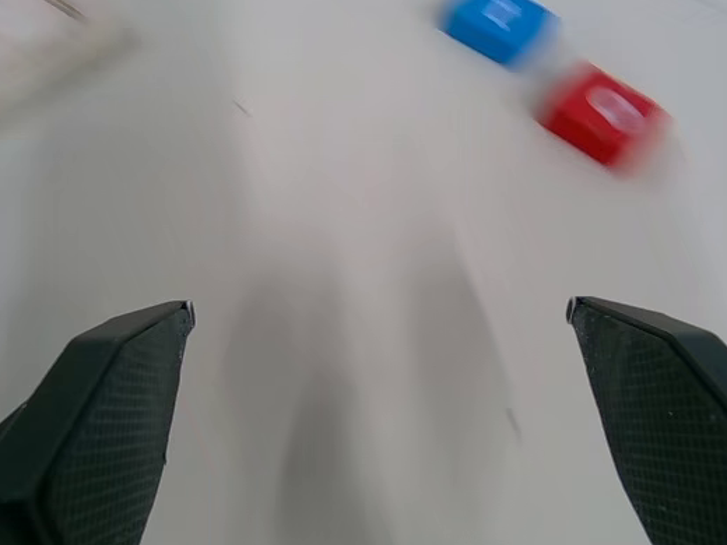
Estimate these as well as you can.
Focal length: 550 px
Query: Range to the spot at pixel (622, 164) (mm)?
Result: Looks like 187 mm.
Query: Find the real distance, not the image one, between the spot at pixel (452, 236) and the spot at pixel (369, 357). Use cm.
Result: 4.6 cm
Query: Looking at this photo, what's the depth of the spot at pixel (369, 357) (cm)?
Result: That's 14.0 cm.
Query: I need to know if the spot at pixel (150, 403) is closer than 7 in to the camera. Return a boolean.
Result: True
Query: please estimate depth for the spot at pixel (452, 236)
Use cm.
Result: Close to 16.3 cm.
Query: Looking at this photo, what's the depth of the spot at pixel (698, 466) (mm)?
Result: Approximately 68 mm.
